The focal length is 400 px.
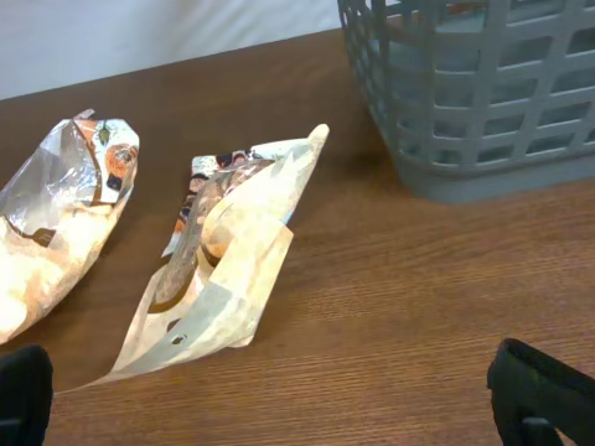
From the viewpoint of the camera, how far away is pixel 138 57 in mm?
569

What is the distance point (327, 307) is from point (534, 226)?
0.151m

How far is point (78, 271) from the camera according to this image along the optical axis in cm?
29.9

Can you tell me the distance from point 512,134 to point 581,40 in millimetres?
54

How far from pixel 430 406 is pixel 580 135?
17.9cm

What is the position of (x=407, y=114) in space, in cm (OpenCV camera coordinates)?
(6.6, -6.6, 24.4)

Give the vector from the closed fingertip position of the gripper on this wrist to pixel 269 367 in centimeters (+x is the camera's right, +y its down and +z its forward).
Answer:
(-1.3, 5.1, 14.0)

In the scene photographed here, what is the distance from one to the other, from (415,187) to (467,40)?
131 mm

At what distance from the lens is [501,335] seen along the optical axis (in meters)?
0.226

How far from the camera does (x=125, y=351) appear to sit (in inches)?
10.06

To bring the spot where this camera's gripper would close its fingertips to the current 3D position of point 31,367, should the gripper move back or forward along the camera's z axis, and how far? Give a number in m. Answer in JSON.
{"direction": "back", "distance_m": 0.024}

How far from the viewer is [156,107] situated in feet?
1.606

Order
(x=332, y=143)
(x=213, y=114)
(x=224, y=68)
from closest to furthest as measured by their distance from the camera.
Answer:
(x=332, y=143)
(x=213, y=114)
(x=224, y=68)

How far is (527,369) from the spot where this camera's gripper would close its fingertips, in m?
0.053

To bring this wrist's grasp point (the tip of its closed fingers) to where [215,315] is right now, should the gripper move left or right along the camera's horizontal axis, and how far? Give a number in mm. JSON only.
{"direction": "left", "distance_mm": 38}

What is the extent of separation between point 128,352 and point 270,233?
0.126 m

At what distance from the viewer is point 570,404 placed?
0.247ft

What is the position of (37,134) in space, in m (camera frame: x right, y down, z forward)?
(-0.329, -0.112, 0.498)

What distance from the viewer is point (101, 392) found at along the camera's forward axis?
0.242m

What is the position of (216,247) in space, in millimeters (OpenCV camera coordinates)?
(-51, 15, 252)

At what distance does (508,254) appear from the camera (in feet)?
0.855

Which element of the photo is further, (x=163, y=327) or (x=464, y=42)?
(x=163, y=327)

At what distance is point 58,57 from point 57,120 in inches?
4.51

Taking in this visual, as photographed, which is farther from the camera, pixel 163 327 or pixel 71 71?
pixel 71 71

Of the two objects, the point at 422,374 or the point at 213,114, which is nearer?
the point at 422,374

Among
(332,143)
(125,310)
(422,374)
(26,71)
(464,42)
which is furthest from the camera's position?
(26,71)

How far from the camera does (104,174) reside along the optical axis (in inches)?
11.90
